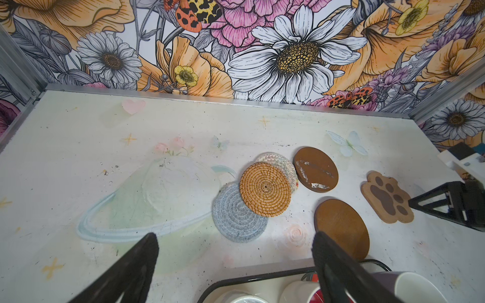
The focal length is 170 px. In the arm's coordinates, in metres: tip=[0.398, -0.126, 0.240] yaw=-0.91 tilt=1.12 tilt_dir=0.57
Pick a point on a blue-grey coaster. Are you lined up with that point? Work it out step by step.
Blue-grey coaster: at (237, 218)
Spot straight below the gripper: (209, 269)
Offset right in the picture: about 0.046 m
Offset up in the picture: about 0.076 m
Picture right, in the arm's axes = (cos(yaw), sin(yaw)) = (cos(-0.91), sin(-0.91)) = (0.614, -0.790)
Picture up, in the arm's axes = (-sin(yaw), cos(yaw)) = (0.790, 0.614)
Move = offset right * picture right + offset up * picture up = 0.046 * (0.614, -0.790) + 0.076 * (0.790, 0.614) = (0.088, 0.010) m
Target = tip + move = (0.398, -0.126) + (0.088, 0.010) = (0.486, -0.116) m
Distance to move = sqrt(0.088^2 + 0.010^2) = 0.089 m
Lined up (within 0.02 m)? 0.089 >= 0.02, so no
